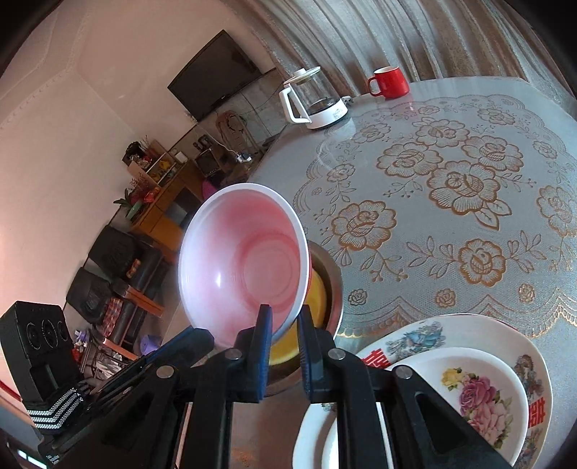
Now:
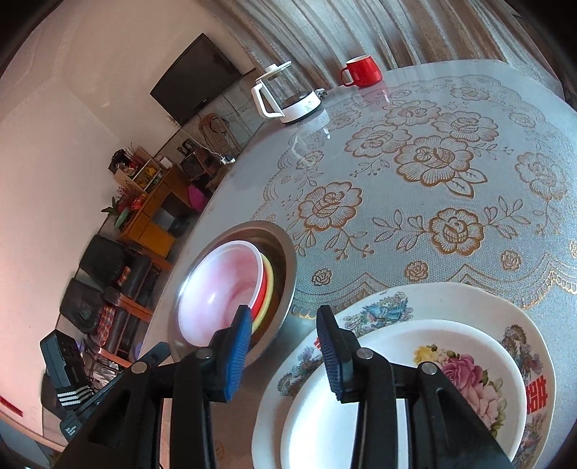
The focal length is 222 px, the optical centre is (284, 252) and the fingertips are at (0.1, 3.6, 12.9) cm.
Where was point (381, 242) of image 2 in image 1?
[415, 268]
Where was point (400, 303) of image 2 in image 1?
[436, 331]
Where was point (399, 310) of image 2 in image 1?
[434, 337]
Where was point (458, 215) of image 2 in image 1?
[484, 247]
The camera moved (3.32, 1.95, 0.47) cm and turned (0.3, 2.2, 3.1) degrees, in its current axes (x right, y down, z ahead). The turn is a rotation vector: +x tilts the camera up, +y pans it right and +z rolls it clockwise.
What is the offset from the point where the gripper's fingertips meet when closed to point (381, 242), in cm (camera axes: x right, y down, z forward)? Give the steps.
Match in image 1: (415, 268)
Lens distortion: too large to triangulate
Depth by eye ≈ 20.1 cm
Right of the camera ≈ 9.5 cm
Down from the camera ≈ -0.9 cm
From the fingertips = (right, down, depth) − fingertips = (9.5, -0.9, 20.1) − (0.1, 3.6, 12.9) = (9.4, -4.5, 7.2) cm
Between the fingers? no
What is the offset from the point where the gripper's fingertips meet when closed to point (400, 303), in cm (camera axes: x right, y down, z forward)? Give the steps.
Match in image 1: (436, 331)
Lens distortion: too large to triangulate
Depth by eye ≈ 12.4 cm
Right of the camera ≈ 7.3 cm
Down from the camera ≈ 3.2 cm
From the fingertips = (right, down, depth) − fingertips = (7.3, 3.2, 12.4) − (0.1, 3.6, 12.9) = (7.2, -0.4, -0.5) cm
Between the fingers? no
